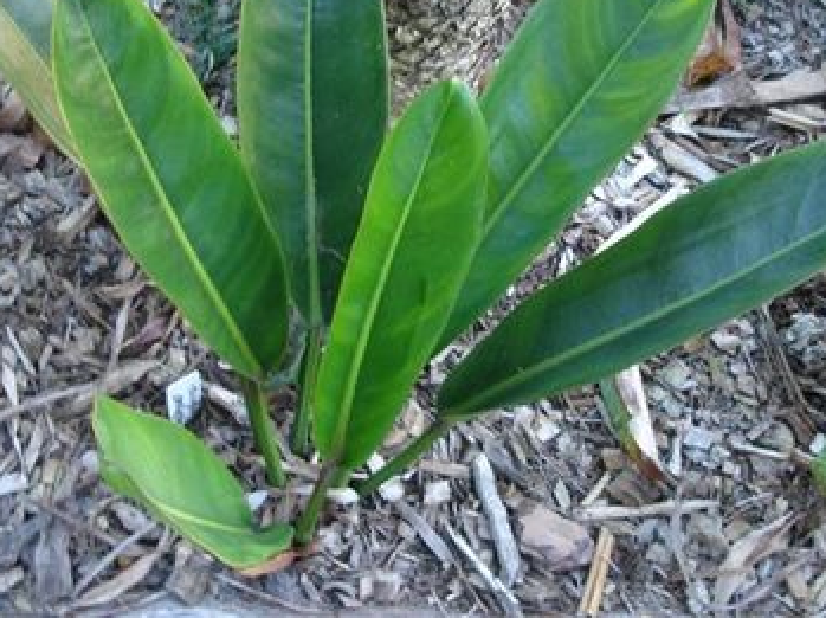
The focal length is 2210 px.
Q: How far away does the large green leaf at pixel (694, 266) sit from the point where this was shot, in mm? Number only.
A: 1467
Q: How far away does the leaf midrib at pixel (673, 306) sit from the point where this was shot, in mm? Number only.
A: 1471
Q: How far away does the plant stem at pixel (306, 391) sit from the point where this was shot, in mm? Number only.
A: 1654
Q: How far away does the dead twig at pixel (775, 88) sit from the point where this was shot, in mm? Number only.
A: 2046
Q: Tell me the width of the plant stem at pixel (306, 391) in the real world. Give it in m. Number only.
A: 0.011
